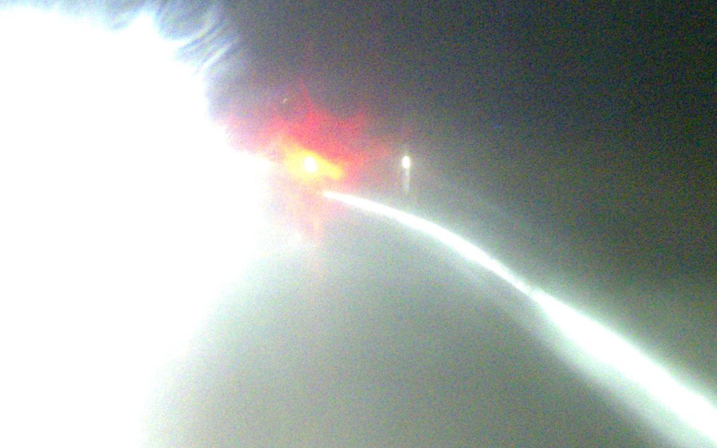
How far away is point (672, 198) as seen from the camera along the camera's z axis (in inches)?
1111

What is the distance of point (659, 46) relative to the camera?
128 feet

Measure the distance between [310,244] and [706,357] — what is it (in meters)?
12.9

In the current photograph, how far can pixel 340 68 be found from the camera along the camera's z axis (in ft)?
81.5

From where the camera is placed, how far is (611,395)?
12.6 m

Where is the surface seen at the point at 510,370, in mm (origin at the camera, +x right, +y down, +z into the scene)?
(944, 905, 13797)

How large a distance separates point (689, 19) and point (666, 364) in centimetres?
2576

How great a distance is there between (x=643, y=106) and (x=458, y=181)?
5199 mm

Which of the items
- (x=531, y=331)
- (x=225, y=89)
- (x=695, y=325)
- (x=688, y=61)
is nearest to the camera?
(x=695, y=325)

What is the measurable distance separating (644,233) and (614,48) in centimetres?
1717

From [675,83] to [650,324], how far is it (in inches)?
992

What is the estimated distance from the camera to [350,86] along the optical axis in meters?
25.0

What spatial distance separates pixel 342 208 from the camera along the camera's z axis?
25.2m

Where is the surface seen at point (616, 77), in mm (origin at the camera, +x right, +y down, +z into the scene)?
(4957, -2807, 42617)

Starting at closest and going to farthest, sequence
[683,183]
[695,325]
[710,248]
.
[695,325] < [710,248] < [683,183]

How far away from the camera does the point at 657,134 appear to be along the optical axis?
3875 centimetres

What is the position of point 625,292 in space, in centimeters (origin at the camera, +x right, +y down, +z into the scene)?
(202, 51, 1677)

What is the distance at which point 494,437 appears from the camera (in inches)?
427

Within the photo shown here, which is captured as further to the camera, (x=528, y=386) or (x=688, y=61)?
(x=688, y=61)

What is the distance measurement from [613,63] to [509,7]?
312 inches

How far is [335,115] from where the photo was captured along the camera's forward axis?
25079 mm

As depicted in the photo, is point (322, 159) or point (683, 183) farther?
point (683, 183)

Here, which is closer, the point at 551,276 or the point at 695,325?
the point at 695,325
